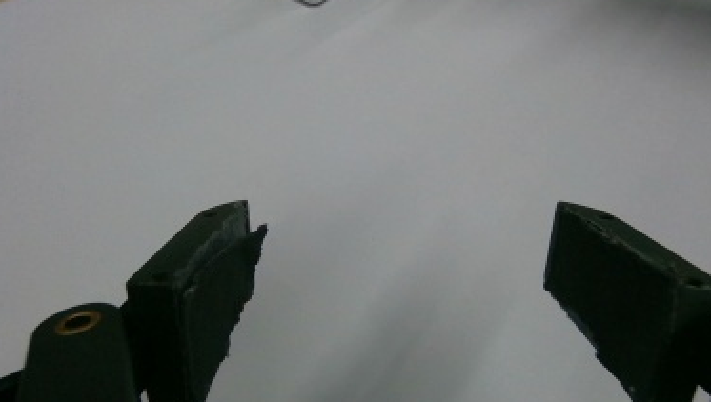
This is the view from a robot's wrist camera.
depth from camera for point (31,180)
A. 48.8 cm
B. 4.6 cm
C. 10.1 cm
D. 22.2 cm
D.
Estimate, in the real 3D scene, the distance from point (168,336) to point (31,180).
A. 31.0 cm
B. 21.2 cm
B.
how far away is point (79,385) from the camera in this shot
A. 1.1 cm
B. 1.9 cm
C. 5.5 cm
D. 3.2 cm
C.
